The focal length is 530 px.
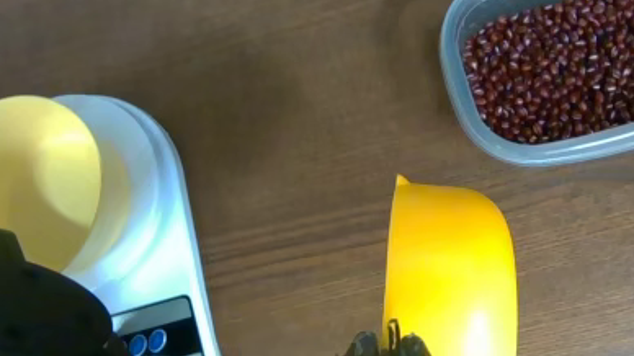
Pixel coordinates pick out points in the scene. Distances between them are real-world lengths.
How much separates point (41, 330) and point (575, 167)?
0.30 m

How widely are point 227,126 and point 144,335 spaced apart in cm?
15.4

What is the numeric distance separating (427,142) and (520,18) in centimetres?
10.3

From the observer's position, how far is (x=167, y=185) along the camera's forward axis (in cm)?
38.2

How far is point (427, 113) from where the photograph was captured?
1.208ft

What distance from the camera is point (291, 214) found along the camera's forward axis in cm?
38.0

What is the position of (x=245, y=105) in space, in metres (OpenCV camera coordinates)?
(-0.051, -0.055, 0.407)

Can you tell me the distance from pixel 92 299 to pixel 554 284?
26.2cm

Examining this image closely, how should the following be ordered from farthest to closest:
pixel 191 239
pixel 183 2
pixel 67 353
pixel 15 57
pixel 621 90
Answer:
pixel 15 57
pixel 183 2
pixel 191 239
pixel 621 90
pixel 67 353

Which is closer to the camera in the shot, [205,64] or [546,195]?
[546,195]

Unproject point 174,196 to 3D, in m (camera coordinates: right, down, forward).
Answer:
(-0.096, 0.013, 0.383)

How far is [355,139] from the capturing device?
379 millimetres

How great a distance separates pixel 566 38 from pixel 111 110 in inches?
12.11

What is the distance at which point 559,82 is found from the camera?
0.31 meters

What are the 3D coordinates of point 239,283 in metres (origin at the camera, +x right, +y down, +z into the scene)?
(-0.052, 0.073, 0.381)

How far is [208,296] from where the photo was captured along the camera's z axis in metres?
0.38

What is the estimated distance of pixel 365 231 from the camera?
364mm

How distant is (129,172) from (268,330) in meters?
0.14

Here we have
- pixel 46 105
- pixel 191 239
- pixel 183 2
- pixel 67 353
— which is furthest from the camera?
pixel 183 2

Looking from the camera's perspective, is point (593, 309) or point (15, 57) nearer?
point (593, 309)

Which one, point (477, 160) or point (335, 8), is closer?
point (477, 160)

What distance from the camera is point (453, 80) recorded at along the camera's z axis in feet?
0.96

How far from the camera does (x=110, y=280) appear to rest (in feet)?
1.22
